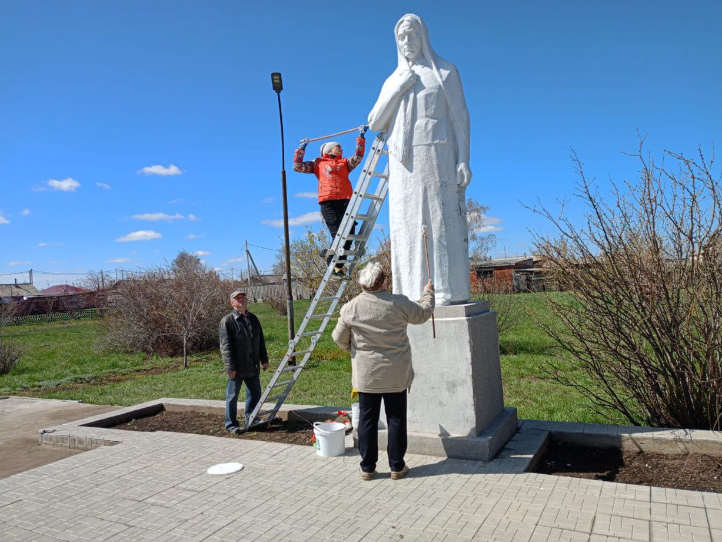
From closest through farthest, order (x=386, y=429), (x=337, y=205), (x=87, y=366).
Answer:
(x=386, y=429)
(x=337, y=205)
(x=87, y=366)

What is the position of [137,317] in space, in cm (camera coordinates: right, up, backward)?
(-735, -154, -1722)

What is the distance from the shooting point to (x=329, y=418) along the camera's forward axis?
6.70 m

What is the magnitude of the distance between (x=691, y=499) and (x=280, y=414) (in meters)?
4.86

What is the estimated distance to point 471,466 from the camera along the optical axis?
466 centimetres

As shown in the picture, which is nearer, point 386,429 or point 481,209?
point 386,429

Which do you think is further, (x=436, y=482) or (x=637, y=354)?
(x=637, y=354)

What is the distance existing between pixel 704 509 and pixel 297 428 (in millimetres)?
4555

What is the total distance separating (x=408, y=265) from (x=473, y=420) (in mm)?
1642

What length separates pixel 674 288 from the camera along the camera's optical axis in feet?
17.2

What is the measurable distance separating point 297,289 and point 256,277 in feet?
23.1

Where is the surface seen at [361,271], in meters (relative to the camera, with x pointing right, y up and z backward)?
(0.01, 0.00, -4.69)

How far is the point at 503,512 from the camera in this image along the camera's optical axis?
3.77m

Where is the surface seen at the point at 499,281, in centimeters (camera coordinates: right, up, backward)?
(388, -30, -1457)

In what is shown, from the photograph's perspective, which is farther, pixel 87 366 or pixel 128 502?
pixel 87 366

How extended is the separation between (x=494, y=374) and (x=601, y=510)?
181cm

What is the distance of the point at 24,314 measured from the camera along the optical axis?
38.0m

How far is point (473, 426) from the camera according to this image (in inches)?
190

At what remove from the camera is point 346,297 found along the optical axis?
1516cm

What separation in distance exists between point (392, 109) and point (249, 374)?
3.79 meters

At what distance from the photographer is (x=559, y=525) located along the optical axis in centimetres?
352

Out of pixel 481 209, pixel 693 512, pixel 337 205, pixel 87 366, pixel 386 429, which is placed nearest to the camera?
pixel 693 512

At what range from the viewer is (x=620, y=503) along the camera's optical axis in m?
3.80
